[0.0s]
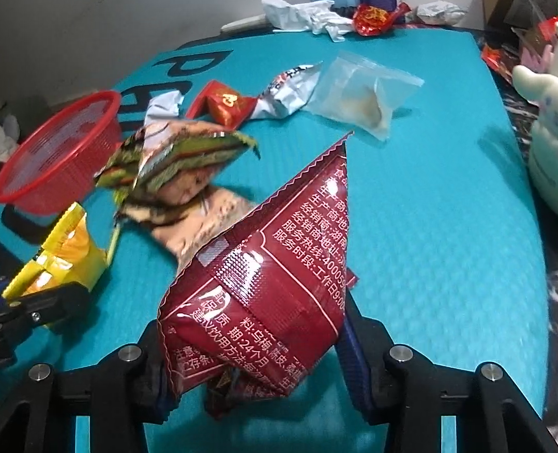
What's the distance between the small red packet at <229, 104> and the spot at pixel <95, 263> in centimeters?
about 17.9 cm
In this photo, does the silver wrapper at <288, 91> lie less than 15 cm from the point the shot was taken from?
no
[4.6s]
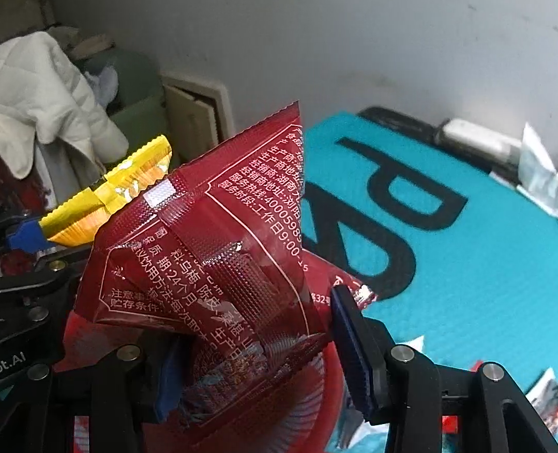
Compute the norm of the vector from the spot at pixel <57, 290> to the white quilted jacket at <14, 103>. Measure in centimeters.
about 59.1 cm
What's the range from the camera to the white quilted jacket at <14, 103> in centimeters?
about 41.6 cm
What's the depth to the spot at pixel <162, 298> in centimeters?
about 7.5 cm
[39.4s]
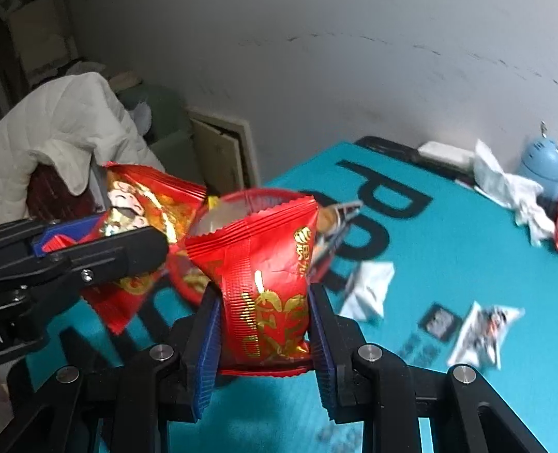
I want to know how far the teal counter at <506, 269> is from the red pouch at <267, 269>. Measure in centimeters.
about 34.9 cm
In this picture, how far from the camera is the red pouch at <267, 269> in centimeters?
about 10.5 cm
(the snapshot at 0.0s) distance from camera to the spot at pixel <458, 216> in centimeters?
about 16.6 cm
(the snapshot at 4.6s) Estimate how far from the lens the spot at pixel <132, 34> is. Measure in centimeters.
about 98.5 cm
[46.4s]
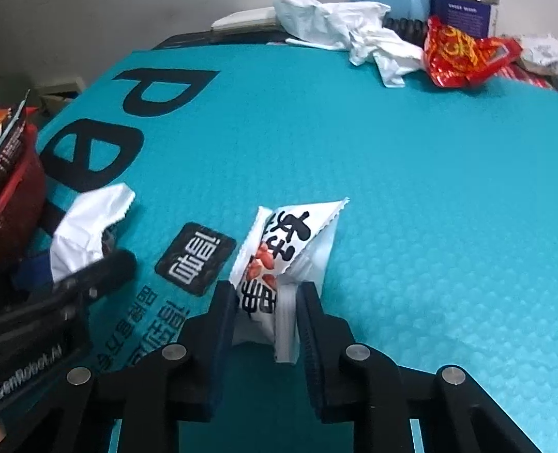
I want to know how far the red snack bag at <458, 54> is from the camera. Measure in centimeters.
about 19.2 cm
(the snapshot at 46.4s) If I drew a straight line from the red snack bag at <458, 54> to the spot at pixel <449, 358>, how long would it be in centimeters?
about 21.4 cm
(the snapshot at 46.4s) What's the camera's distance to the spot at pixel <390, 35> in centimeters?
about 21.3 cm
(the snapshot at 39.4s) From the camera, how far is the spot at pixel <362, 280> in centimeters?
about 29.7 cm
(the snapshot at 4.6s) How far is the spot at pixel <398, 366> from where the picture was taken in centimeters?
about 7.2 cm
